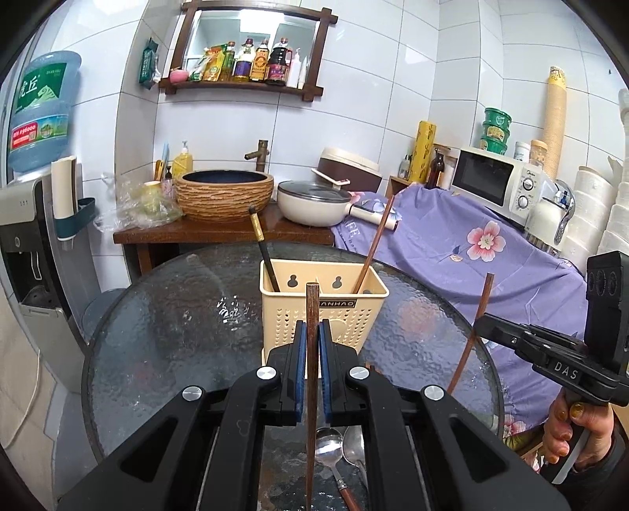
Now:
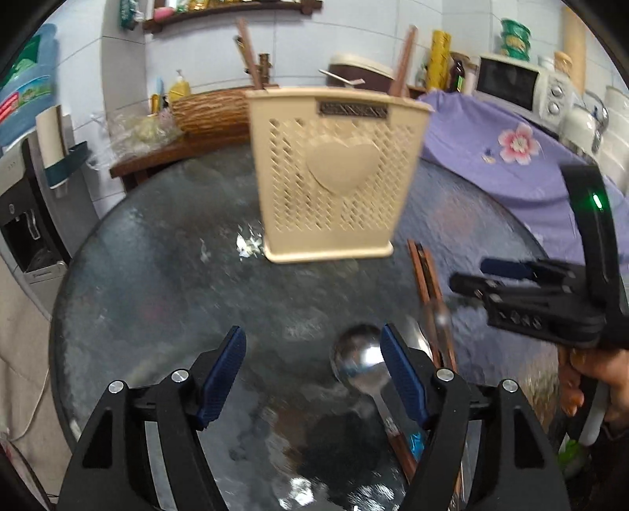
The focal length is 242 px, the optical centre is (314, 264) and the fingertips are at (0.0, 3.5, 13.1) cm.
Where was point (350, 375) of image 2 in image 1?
[317, 455]
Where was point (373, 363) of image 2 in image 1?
[332, 450]
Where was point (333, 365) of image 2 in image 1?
[306, 448]
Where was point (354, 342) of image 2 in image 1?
[320, 438]
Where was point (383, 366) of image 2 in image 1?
[337, 451]
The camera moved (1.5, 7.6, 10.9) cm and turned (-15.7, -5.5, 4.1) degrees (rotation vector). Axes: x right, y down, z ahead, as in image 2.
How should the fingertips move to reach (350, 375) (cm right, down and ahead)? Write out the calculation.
Same point in image 1: (317, 455)
Lens distortion: too large to triangulate
Depth ≈ 14.1 cm
Right of the camera ≈ 2.3 cm
Down from the camera ≈ 7.1 cm
From the fingertips = (right, down, depth) − fingertips = (2.3, 7.1, 14.1) − (0.0, 3.5, 13.1) = (2.3, 3.6, 1.0) cm
If I closed now, would that point be between the fingertips? no
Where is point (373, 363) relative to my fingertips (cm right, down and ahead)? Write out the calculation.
Same point in image 1: (332, 450)
Lens distortion: too large to triangulate
Depth ≈ 14.0 cm
Right of the camera ≈ 3.7 cm
Down from the camera ≈ 6.2 cm
From the fingertips = (right, down, depth) − fingertips = (3.7, 6.2, 14.0) − (0.0, 3.5, 13.1) = (3.7, 2.7, 0.9) cm
If I closed now, would that point be between the fingertips? no
